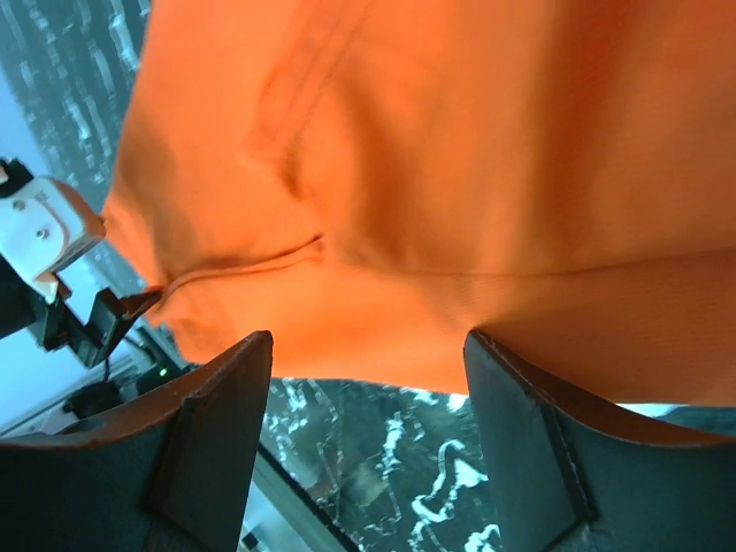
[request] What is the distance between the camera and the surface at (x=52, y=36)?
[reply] 14.0in
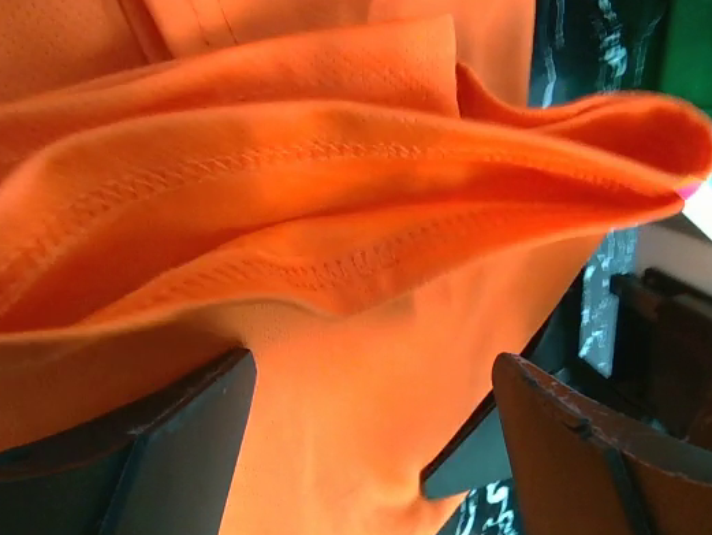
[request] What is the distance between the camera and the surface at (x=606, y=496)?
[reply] 3.0in
